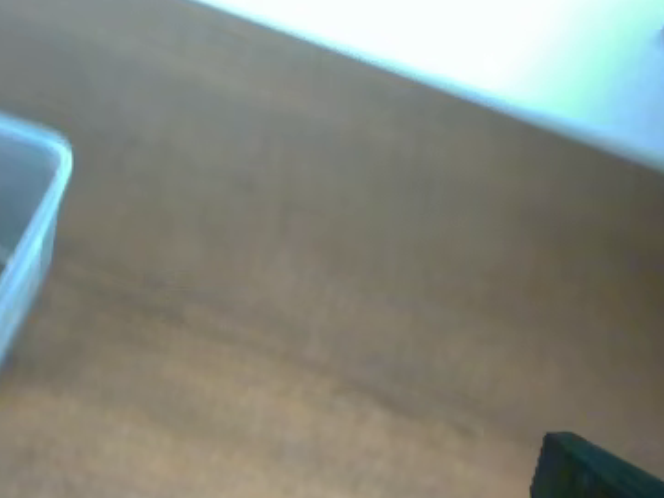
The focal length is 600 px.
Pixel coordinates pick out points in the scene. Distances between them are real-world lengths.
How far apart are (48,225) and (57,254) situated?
0.084 metres

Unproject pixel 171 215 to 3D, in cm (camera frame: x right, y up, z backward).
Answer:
(-12.2, 2.5, -44.0)

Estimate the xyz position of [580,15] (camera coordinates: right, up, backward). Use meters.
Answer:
(0.248, 0.237, -0.643)

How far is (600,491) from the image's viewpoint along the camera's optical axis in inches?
3.30

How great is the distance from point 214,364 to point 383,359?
12.3cm

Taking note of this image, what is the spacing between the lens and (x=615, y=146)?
75.3 cm

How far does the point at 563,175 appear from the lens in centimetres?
67.3

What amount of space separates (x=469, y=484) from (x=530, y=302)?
0.184 meters

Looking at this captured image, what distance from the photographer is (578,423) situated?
1.524 ft

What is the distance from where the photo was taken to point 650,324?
0.568m

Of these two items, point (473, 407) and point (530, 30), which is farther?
point (530, 30)

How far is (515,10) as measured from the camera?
25.30 inches

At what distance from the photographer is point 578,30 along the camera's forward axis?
65.4cm

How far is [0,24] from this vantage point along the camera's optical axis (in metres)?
0.502

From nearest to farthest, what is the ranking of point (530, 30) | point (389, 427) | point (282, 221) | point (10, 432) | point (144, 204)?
point (10, 432) → point (389, 427) → point (144, 204) → point (282, 221) → point (530, 30)

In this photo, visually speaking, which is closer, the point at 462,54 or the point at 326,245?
the point at 326,245

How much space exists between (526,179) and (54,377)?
1.634 ft

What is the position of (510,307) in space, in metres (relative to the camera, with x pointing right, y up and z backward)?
(0.143, -0.048, -0.514)

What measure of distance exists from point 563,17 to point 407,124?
19.3 cm

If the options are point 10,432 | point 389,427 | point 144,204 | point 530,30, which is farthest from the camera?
point 530,30

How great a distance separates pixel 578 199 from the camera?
65.4 centimetres

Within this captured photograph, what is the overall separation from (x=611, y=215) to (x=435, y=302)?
27.5cm
